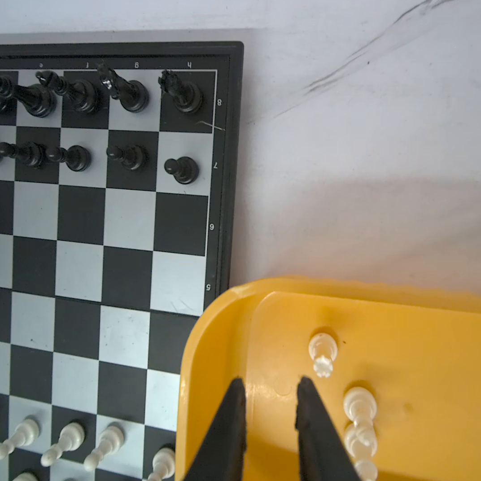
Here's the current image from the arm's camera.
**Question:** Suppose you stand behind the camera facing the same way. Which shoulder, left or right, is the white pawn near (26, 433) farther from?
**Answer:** right

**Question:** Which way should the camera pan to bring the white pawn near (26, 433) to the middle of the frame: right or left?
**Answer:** left

